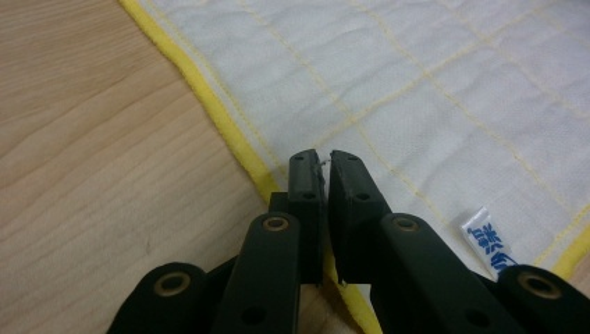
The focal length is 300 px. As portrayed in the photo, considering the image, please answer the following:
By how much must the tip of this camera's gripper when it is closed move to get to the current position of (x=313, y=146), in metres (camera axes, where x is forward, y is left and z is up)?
(0.008, 0.002, 0.016)

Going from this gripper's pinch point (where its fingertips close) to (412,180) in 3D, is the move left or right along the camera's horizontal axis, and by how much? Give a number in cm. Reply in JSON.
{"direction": "right", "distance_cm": 3.7}

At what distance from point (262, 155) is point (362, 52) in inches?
2.92

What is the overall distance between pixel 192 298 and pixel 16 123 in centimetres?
11.4

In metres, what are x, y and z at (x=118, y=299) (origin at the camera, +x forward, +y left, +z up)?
(0.092, 0.054, -0.041)

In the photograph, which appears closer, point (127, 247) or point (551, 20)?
point (127, 247)

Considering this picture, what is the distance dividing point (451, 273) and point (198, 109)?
10.7 cm

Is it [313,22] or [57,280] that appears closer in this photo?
[57,280]

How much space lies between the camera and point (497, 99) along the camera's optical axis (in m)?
0.142

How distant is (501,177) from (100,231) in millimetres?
153

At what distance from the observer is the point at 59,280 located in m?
0.093

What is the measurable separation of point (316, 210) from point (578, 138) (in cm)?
13.9

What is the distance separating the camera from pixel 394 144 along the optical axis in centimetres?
12.6

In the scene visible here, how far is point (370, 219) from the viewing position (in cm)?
7.5

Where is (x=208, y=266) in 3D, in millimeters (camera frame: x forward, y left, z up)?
(99, 29, -32)

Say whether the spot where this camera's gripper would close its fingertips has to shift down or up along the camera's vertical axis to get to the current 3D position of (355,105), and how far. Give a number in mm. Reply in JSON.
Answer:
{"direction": "up", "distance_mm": 35}

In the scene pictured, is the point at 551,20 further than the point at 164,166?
Yes

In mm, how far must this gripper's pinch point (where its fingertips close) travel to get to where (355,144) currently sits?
25

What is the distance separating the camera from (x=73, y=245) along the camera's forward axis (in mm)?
98

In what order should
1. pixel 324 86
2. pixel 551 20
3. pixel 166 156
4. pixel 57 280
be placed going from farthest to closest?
pixel 551 20, pixel 324 86, pixel 166 156, pixel 57 280

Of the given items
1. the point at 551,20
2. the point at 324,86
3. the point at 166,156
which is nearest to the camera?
the point at 166,156

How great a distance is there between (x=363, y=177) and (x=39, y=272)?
0.341 feet

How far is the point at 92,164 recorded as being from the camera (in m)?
0.110

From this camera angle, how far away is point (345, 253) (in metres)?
0.078

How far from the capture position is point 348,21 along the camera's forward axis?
0.155 m

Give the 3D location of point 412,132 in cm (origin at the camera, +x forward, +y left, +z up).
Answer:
(12.9, -5.0, 1.5)

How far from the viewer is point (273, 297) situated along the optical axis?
1.99 inches
